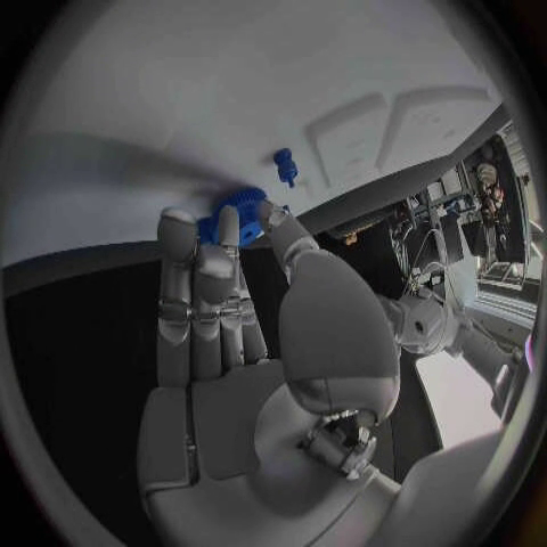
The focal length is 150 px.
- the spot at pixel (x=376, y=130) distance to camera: 3 inches
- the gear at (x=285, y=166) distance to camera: 4 inches
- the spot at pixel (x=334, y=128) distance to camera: 3 inches
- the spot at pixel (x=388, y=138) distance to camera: 4 inches
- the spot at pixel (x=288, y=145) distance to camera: 4 inches
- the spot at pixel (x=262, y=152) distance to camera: 4 inches
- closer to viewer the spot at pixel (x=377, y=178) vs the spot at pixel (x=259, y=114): the spot at pixel (x=259, y=114)
